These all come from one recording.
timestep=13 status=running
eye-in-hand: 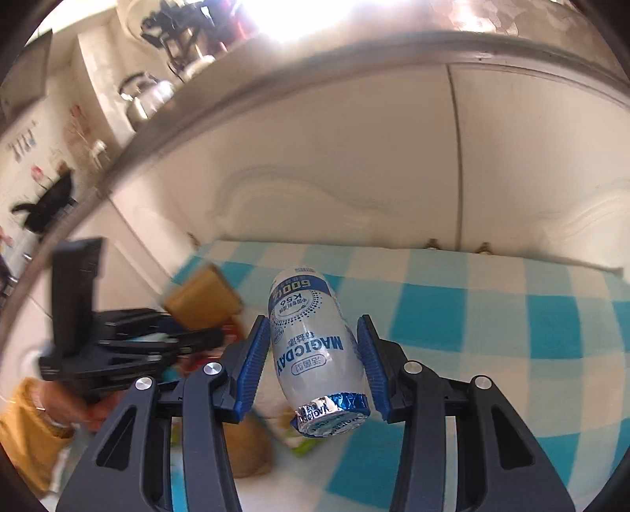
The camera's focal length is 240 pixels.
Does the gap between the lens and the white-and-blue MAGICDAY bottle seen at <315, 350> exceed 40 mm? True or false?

True

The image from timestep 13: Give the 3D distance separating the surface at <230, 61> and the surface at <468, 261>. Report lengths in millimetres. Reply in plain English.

About 262 mm, straight-line.

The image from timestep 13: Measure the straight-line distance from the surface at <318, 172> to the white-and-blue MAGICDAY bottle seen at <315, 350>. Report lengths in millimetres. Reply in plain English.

171 mm

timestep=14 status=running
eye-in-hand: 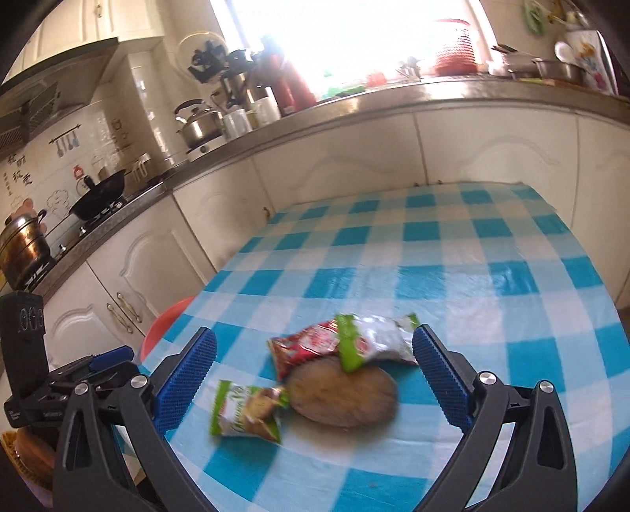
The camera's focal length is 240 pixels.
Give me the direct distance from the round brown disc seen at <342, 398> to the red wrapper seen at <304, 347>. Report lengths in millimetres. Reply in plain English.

Close to 62 mm.

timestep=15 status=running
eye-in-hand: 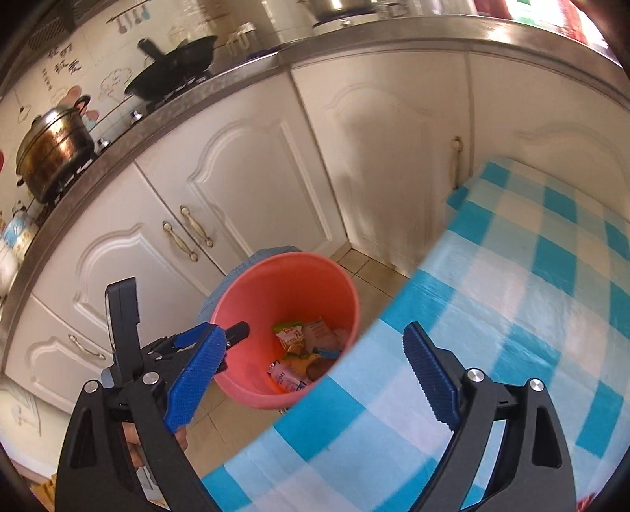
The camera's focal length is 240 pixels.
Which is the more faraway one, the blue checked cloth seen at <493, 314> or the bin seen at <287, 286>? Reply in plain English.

The bin, it's more distant.

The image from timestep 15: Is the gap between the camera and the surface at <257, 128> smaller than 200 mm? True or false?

False

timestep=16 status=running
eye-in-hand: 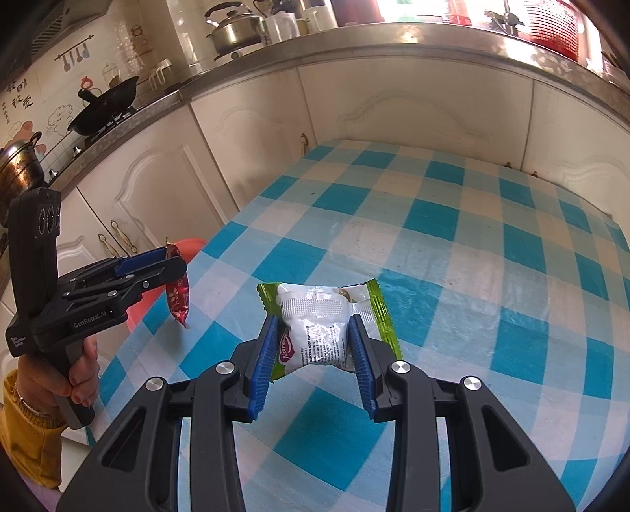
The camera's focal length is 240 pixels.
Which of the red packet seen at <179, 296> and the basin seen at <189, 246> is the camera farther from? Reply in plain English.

The farther one is the basin.

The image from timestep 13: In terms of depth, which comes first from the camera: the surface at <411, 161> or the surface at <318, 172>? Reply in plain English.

I'd say the surface at <411, 161>.

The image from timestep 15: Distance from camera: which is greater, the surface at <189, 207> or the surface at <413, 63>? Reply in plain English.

My answer is the surface at <189, 207>.

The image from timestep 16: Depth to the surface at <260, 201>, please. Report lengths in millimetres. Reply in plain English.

Roughly 320 mm.

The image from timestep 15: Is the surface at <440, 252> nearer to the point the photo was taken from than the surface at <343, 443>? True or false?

False

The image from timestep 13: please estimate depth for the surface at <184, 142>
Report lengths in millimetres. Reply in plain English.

The depth is 249 mm.

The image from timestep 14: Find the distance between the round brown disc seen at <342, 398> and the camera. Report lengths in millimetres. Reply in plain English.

156 mm from the camera.

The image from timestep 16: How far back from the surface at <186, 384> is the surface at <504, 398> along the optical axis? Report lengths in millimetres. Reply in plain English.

Around 39 mm, I think.

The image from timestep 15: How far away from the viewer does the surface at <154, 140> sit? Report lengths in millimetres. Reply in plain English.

I'd estimate 353 mm.

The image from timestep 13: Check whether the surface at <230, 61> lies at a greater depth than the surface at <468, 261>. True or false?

False

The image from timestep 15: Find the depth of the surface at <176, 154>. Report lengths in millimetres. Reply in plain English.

It's about 404 mm away.

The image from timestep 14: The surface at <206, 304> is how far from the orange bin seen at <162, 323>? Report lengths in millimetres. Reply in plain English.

Roughly 283 mm.

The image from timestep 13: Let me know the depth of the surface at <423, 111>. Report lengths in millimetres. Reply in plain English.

Roughly 135 mm from the viewpoint.

